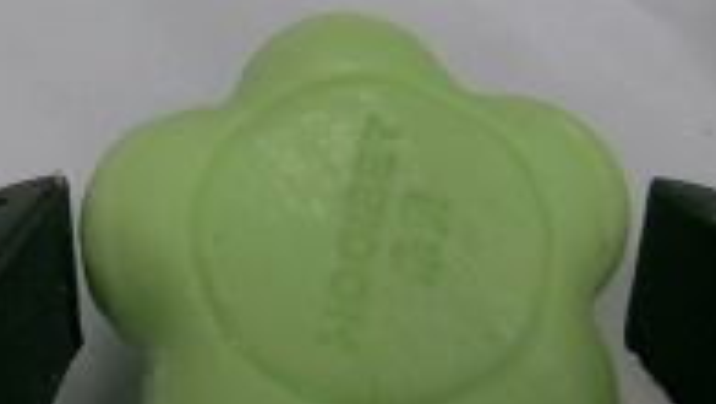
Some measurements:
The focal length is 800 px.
In this image, the depth of the spot at pixel (479,97) is roughly 0.083 m.
Relative to the green flower-shaped soap at (354,291), the spot at pixel (167,53) is further back by 0.051 m.
Looking at the spot at pixel (20,134) and the spot at pixel (196,291), what sits nearer the lens is the spot at pixel (196,291).
The spot at pixel (530,277) has a depth from the camera of 0.085 m.
From where the picture was taken, the spot at pixel (299,152) is about 0.086 m away.
In the real scene, the spot at pixel (530,277) and the spot at pixel (479,97) are separated by 0.019 m, point to point.
